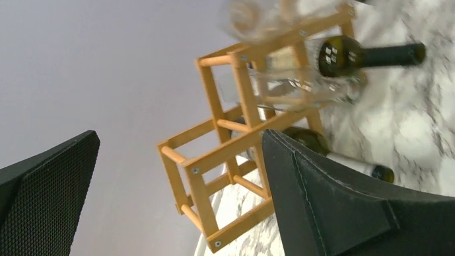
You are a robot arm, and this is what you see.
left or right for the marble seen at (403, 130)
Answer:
right
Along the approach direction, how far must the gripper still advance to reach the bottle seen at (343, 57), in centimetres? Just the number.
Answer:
22.0
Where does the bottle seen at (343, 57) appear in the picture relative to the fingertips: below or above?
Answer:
above
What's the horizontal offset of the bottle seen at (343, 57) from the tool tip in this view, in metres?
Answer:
0.220 right
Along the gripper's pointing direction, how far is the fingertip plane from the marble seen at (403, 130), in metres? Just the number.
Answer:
0.130
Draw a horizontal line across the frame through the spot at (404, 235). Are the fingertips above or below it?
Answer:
above
